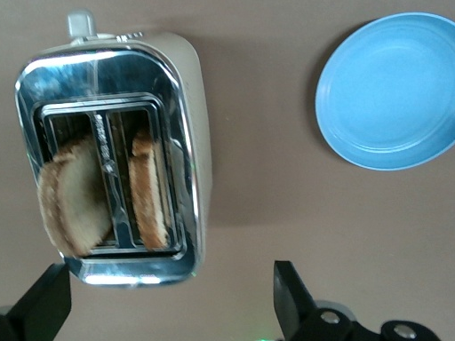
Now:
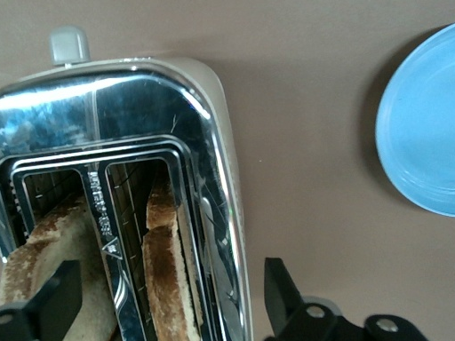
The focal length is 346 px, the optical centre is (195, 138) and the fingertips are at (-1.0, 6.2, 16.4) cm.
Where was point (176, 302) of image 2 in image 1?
[149, 198]
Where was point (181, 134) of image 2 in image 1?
[158, 93]
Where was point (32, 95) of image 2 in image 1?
[58, 61]
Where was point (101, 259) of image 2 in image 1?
[101, 176]
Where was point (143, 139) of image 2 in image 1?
[132, 96]
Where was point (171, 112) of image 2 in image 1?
[151, 78]
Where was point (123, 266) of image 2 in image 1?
[117, 181]
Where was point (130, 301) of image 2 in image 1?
[120, 205]
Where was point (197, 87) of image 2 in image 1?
[171, 62]
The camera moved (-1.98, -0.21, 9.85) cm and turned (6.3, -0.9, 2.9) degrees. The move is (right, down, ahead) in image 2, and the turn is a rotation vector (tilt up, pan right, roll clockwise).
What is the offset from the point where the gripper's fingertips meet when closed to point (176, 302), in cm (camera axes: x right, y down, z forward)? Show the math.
Same point in image 1: (149, 198)
Lens distortion: small
Corrected for the turn = (149, 198) rotated by (-6.3, 0.9, -2.9) degrees = (158, 240)
Disparity in y = 240 - 302 = -62 px
Pixels from centre = 240 - 138 = 102 px
Depth = (focal length * move down - pixels from centre * move ahead) / disparity = (346 * (-0.21) - 102 * 9.85) / (-62) = (-72.66 - 1004.7) / (-62) = -1077.36 / (-62) = 17.4 cm
Right of the camera = (x - centre x) * depth / focal length = (176 - 195) * 17.4 / 346 = -1.0 cm
Down from the camera = (y - centre y) * depth / focal length = (302 - 138) * 17.4 / 346 = 8.2 cm
From the fingertips = (right, down, depth) - fingertips = (-1.0, 8.2, 17.4) - (-1.0, 6.2, 16.4) = (0.0, 2.0, 1.0) cm
Would the fingertips close on that exact spot? no
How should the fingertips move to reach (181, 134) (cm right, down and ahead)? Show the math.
Same point in image 1: (158, 93)
Lens distortion: small, but the point shifts too little to triangulate reliably
Estimated depth: about 18.8 cm
Right of the camera = (x - centre x) * depth / focal length = (181 - 195) * 18.8 / 346 = -0.8 cm
Down from the camera = (y - centre y) * depth / focal length = (134 - 138) * 18.8 / 346 = -0.2 cm
From the fingertips = (right, down, depth) - fingertips = (-0.8, -0.2, 18.8) - (-1.0, 6.2, 16.4) = (0.2, -6.4, 2.4) cm
Would the fingertips close on that exact spot? no
